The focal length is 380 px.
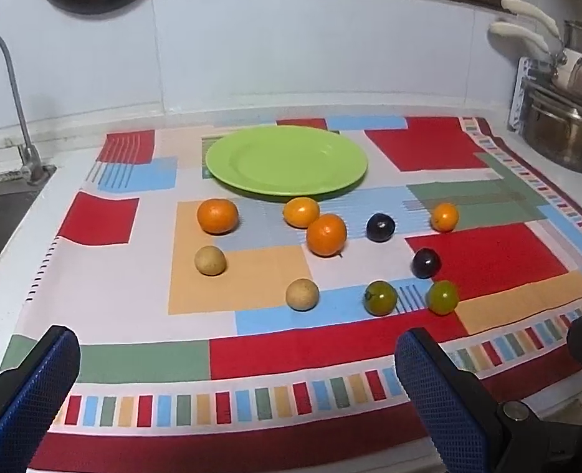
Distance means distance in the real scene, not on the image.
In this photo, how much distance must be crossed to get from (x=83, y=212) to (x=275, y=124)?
349 millimetres

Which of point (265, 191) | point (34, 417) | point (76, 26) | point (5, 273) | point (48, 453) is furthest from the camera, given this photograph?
point (76, 26)

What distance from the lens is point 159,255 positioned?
14.21 inches

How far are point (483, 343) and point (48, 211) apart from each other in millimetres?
502

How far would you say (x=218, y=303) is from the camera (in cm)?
31.4

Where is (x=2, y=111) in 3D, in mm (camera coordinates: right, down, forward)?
(-514, -226, 518)

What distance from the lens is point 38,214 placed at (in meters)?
0.414

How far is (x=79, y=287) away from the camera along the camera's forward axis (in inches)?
12.32

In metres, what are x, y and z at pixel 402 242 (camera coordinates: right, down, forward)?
(0.118, 0.007, 0.392)

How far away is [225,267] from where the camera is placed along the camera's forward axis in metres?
0.350

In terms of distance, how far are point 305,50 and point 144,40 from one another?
265mm

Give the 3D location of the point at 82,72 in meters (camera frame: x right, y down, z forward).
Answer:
(-0.340, -0.274, 0.525)

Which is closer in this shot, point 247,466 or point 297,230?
point 247,466

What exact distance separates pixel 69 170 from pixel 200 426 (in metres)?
0.471

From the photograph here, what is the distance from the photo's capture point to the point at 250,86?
607 millimetres

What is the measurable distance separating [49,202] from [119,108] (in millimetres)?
226

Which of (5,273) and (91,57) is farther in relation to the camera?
(91,57)

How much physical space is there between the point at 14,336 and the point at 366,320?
292mm

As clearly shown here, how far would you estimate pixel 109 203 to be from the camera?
1.421 ft

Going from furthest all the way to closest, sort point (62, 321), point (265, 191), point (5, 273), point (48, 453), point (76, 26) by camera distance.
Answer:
point (76, 26), point (265, 191), point (5, 273), point (62, 321), point (48, 453)

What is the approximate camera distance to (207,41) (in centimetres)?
54.5

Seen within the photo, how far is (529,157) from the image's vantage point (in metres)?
0.612
